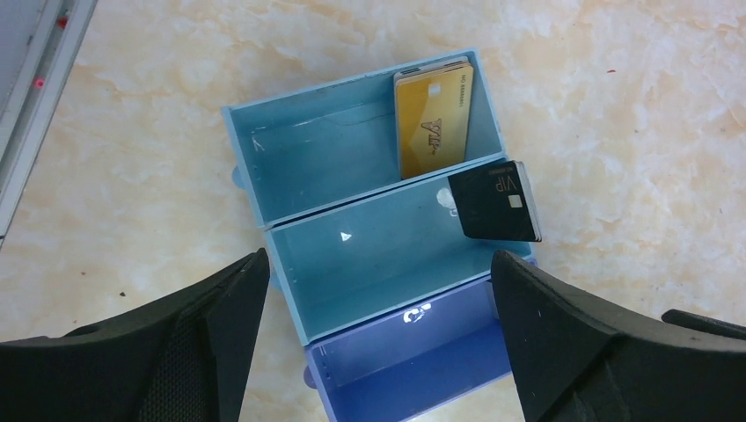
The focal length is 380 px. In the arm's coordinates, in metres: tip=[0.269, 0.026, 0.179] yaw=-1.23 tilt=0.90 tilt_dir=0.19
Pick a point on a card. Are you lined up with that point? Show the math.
Card: at (434, 92)
Where the gripper would land if lowered straight down: (341, 237)
Offset right in the picture ≈ 0.055 m
Offset up in the picture ≈ 0.099 m
Picture right, in the arm's axes = (cos(yaw), sin(yaw)) = (cos(-1.23), sin(-1.23)) = (0.334, -0.942)
Picture up, in the arm's axes = (-sin(yaw), cos(yaw)) = (0.942, 0.334)
Move = offset right · picture right + offset up · picture up = 0.055 · (0.334, -0.942) + 0.099 · (0.942, 0.334) = (0.112, -0.019) m
Target = tip + move = (0.269, 0.026) + (0.112, -0.019) = (0.381, 0.007) m
Length of the move = √(0.112² + (-0.019)²) = 0.114 m
Lined up (within 0.02 m)? 0.114 ≥ 0.02, so no
